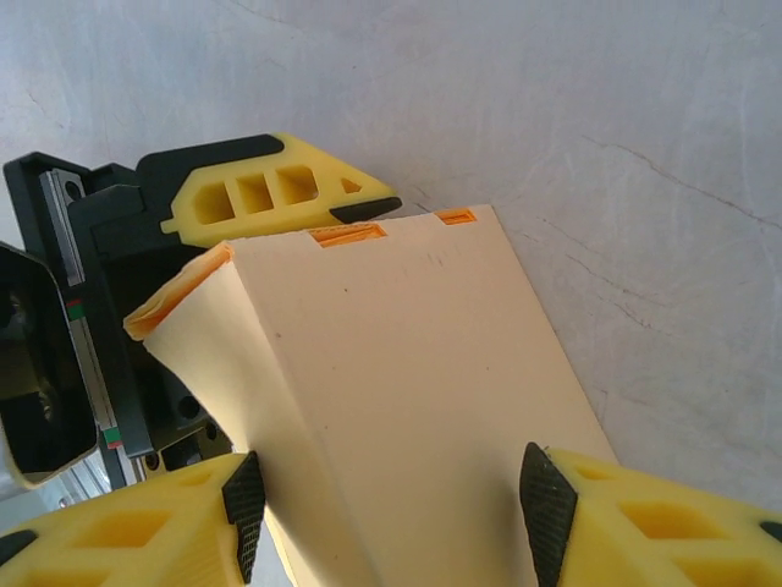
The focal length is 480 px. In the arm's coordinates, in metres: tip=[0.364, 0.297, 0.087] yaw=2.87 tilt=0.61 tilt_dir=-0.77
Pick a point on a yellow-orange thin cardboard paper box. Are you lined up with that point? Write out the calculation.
Yellow-orange thin cardboard paper box: pixel (389, 367)
Going straight down, the gripper lands at: (393, 476)
Offset right in the image ≈ -0.003 m
Offset up in the image ≈ 0.020 m
Image right, in the arm's axes = (cos(yaw), sin(yaw)) = (cos(2.87), sin(2.87)) = (-0.963, 0.268)
Image up, in the arm's axes = (-sin(yaw), cos(yaw)) = (-0.268, -0.963)
Move = offset right × image right + offset up × image up = -0.003 × (-0.963, 0.268) + 0.020 × (-0.268, -0.963) = (-0.002, -0.020) m
New position = tip + move = (0.364, 0.297) + (-0.002, -0.020) = (0.362, 0.277) m
Length of the move = √((-0.002)² + (-0.020)²) = 0.02010 m
Lined up (within 0.02 m)? 0.02010 ≥ 0.02, so no
